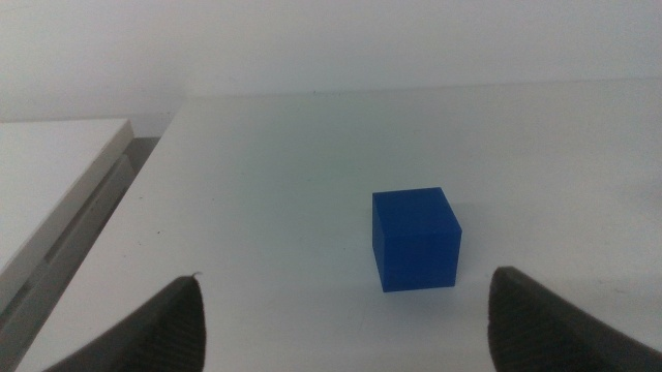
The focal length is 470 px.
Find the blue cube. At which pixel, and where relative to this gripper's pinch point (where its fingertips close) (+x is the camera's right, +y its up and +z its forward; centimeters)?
[415, 240], offset (4.9, -0.3, 17.1)

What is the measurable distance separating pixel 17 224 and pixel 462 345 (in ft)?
1.219

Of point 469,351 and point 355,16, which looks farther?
point 355,16

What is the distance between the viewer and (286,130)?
1.744 ft

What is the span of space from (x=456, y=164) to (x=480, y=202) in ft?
0.205

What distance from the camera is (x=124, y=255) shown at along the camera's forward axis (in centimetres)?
36.8

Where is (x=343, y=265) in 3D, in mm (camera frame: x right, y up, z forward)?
(10, -58, 346)

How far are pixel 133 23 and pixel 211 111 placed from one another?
0.138 m

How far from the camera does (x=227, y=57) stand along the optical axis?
0.591 meters

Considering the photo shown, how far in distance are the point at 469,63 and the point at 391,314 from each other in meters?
0.399

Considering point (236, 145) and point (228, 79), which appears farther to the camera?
point (228, 79)

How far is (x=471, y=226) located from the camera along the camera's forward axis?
37.5cm

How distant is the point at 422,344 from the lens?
0.938ft

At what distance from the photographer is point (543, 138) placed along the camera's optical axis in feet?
1.592

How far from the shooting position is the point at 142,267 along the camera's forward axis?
356 millimetres

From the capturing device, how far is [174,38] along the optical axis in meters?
0.579

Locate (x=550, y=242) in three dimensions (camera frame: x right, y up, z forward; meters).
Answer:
(0.166, -0.042, 0.356)

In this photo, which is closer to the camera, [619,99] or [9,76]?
[619,99]

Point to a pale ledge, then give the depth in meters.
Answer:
(52,196), 0.433 meters
